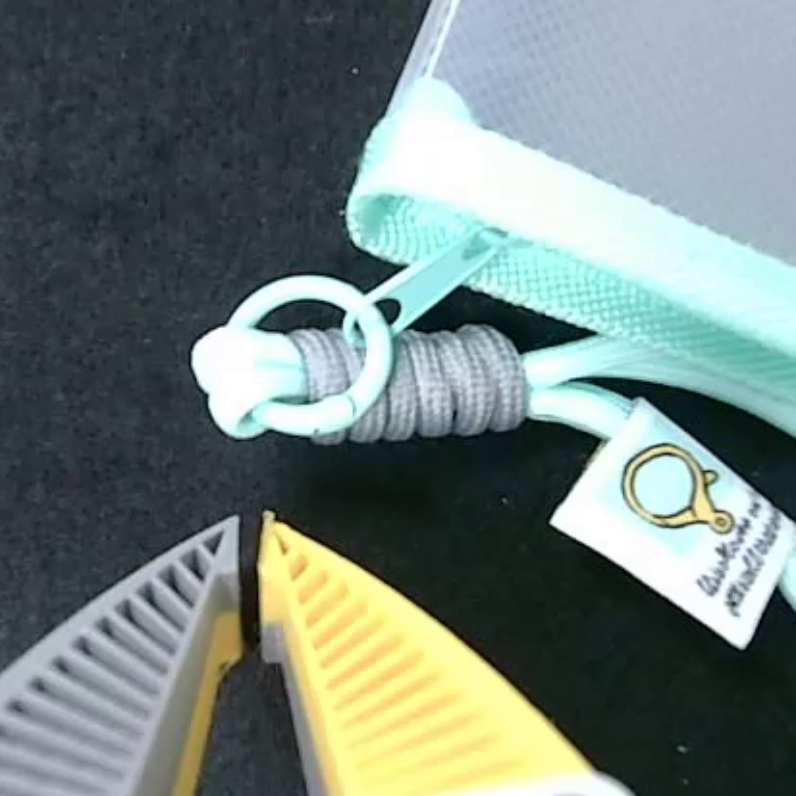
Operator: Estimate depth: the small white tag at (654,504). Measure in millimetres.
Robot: 123 mm.
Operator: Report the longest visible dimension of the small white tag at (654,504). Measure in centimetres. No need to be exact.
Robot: 3 cm.
